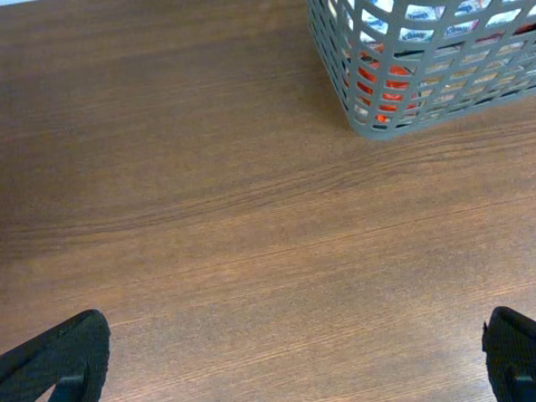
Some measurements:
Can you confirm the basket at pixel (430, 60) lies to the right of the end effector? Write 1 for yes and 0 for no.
1
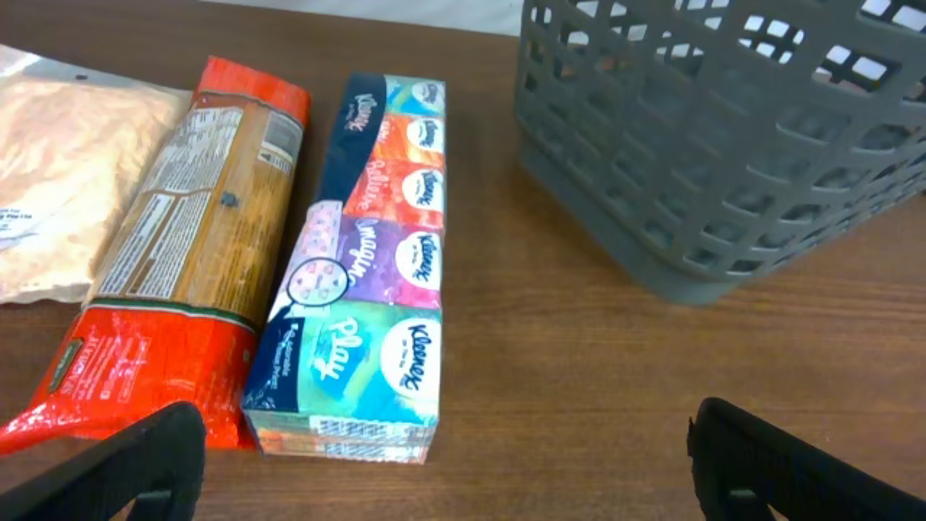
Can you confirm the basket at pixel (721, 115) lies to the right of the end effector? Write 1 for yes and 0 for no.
1
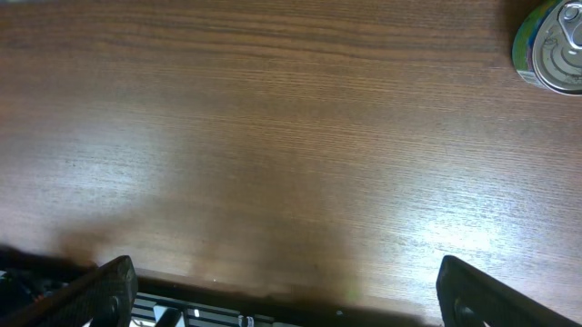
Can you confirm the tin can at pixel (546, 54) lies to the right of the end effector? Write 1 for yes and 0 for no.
1
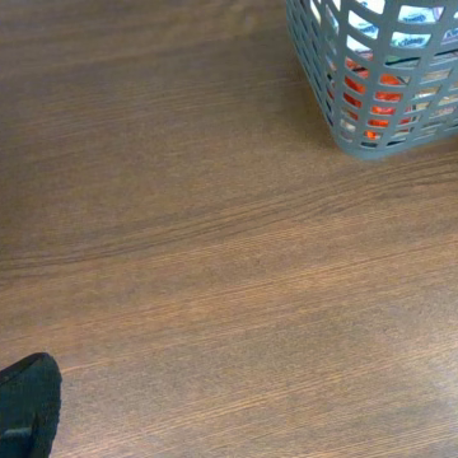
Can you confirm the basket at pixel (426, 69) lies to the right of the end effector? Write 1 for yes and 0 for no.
1
